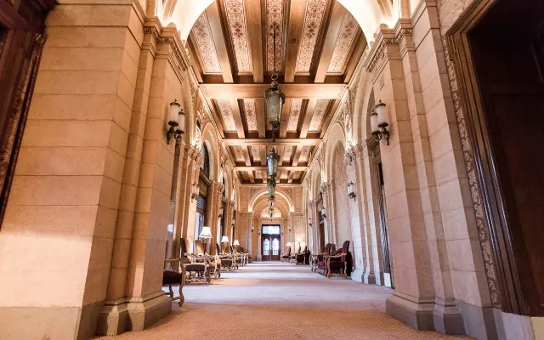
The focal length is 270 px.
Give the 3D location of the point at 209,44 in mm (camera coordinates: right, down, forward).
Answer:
(-1474, -2957, 6371)

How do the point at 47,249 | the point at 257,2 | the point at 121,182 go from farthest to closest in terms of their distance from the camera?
the point at 257,2 > the point at 121,182 > the point at 47,249

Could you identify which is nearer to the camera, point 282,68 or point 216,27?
point 216,27

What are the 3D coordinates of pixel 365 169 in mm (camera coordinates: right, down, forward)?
(2314, -11, 6715)

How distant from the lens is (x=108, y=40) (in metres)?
2.78

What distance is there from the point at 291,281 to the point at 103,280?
16.3ft

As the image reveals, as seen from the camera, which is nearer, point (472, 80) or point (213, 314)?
point (472, 80)

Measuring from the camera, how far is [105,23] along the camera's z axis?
281cm

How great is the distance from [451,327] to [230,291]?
349 centimetres

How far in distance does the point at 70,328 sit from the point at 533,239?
3.62 m

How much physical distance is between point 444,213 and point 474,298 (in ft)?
2.44

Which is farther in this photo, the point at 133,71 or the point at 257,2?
the point at 257,2

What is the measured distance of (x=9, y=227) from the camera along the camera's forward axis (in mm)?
2285

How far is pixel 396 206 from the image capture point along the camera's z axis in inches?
122

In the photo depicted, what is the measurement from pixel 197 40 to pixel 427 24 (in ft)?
16.2

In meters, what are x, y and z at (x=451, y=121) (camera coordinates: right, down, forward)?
(1.71, -0.47, 2.57)

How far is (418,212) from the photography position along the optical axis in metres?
2.84

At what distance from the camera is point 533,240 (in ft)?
6.72

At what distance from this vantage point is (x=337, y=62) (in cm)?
711

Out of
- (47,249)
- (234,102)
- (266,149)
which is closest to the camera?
(47,249)

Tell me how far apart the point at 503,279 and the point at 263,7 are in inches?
220

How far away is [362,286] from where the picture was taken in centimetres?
558

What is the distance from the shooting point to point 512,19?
2.27 m
